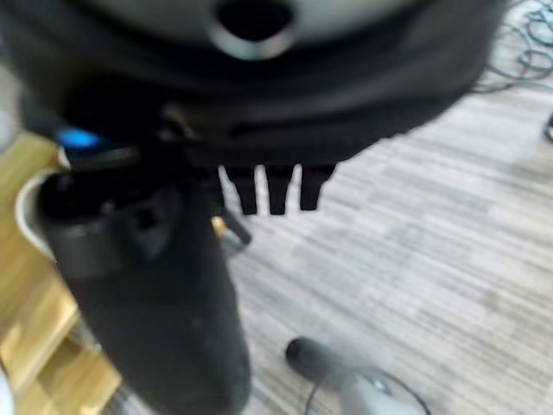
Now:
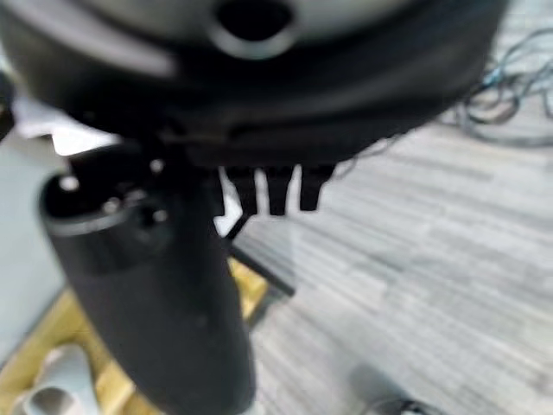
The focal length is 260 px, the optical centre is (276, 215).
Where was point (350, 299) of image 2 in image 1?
[310, 240]
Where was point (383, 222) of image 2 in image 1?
hidden
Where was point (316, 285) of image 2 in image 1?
[274, 230]
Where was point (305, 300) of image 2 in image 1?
[262, 245]
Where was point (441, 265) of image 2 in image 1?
[398, 201]
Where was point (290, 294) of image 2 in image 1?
[247, 241]
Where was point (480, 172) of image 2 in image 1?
hidden
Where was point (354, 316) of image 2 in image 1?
[315, 256]
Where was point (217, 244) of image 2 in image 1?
on the gripper
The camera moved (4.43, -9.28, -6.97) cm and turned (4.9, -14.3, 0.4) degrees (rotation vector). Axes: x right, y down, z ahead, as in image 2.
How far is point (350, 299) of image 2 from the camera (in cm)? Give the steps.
In image 1: (310, 240)
Lens distortion: small
Corrected for the turn = (310, 240) rotated by (-4.9, 14.3, -0.4) degrees = (381, 265)
Disparity in y = 265 - 299 = -34 px
Pixels from centre = 265 - 215 = 50 px
Depth = (focal length × move down - pixels from centre × move ahead) / disparity = (260 × (-9.28) - 50 × (-6.97)) / (-34) = (-2412.8 - (-348.5)) / (-34) = -2064.3 / (-34) = 60.7 cm
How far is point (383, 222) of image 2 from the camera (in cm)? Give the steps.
In image 1: hidden, so can't triangulate
Estimated depth ≈ 64.7 cm
